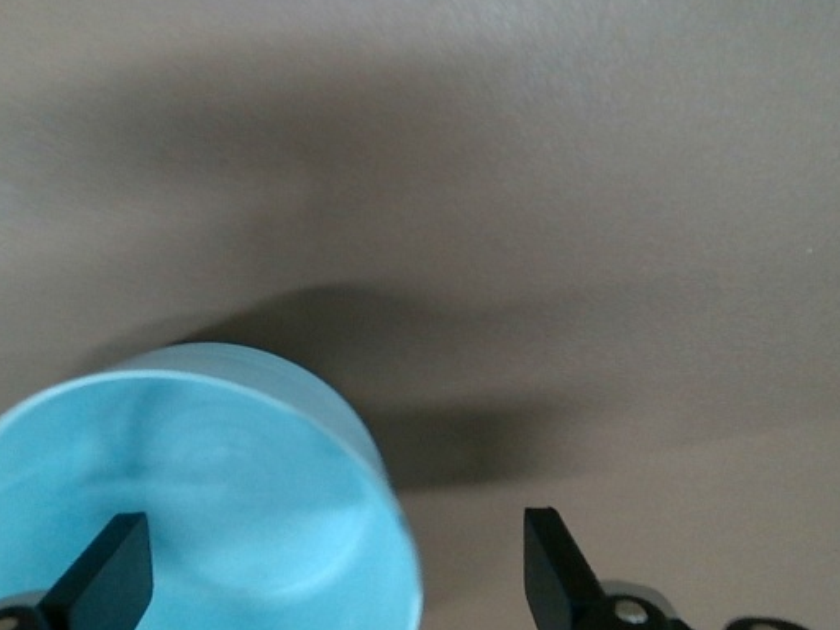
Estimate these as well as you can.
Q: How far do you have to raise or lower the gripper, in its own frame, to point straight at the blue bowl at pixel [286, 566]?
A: Down by 34 mm
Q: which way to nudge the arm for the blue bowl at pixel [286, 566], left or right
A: Left
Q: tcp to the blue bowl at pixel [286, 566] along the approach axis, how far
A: 38 mm
